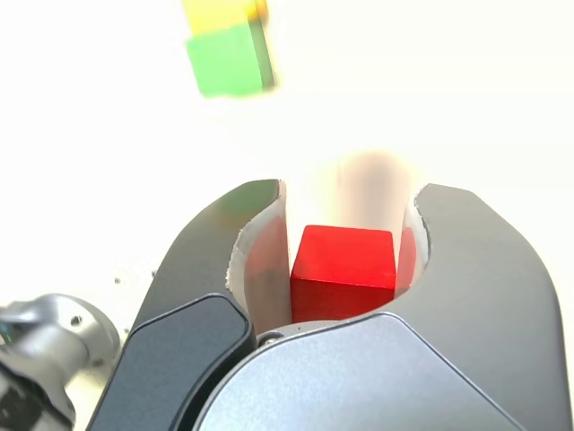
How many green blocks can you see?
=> Just one
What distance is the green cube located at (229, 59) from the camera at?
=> around 20.4 cm
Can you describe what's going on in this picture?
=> A dark grey robotic gripper has a red block between its two jaws, over a bright white surface. Blurry green and yellow blocks sit near the top, and part of a metallic grey mechanism shows at the lower left.
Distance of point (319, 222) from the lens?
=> around 28.6 cm
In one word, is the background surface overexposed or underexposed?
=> Overexposed
